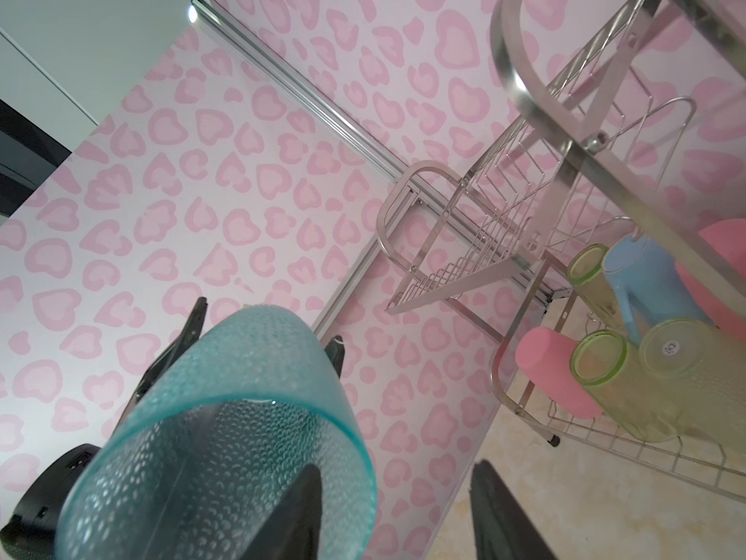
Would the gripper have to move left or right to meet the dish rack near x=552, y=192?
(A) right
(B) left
(A) right
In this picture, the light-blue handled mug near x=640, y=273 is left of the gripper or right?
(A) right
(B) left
(A) right
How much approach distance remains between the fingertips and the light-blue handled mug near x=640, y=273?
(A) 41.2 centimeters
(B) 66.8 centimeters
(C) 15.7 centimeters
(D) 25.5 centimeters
(D) 25.5 centimeters
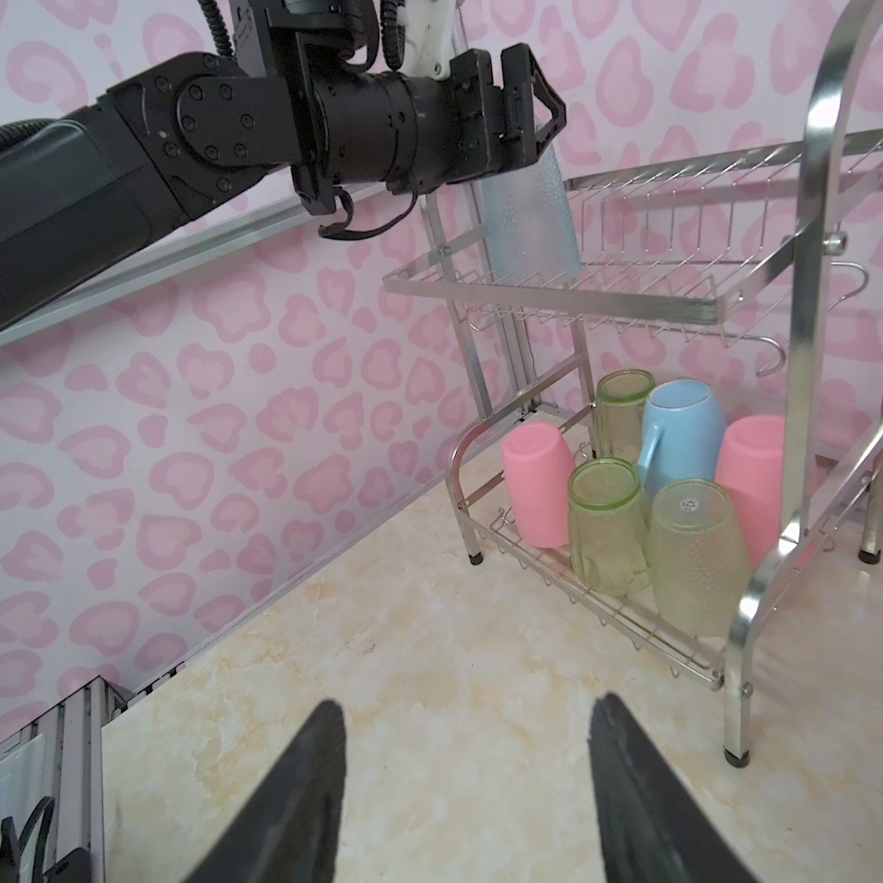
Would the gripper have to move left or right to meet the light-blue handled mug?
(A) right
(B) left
(A) right
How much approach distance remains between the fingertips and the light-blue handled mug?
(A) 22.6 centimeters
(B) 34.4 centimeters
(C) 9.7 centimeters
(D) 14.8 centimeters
(B) 34.4 centimeters
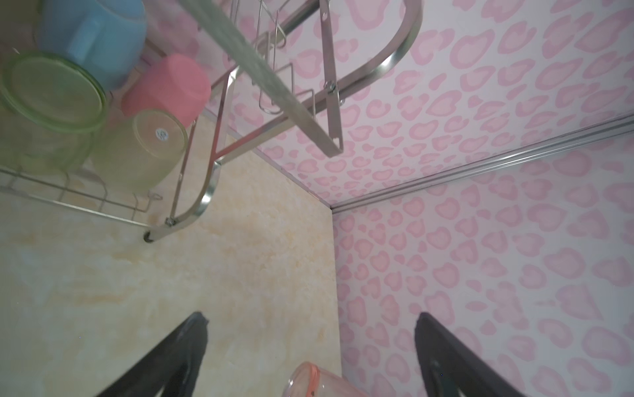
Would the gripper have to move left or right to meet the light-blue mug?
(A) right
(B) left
(B) left
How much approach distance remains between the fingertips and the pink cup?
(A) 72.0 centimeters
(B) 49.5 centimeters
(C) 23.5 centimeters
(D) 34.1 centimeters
(C) 23.5 centimeters
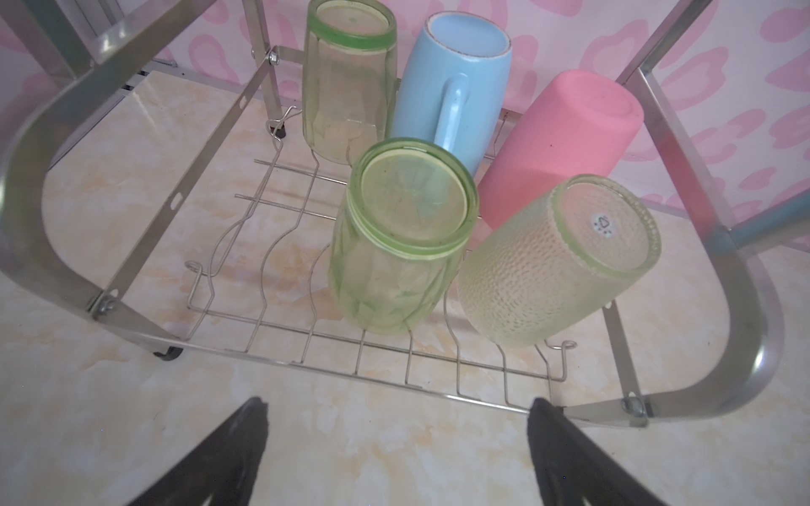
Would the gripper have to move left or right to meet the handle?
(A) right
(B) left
(A) right
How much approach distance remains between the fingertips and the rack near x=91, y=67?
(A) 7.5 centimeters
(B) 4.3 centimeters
(A) 7.5 centimeters
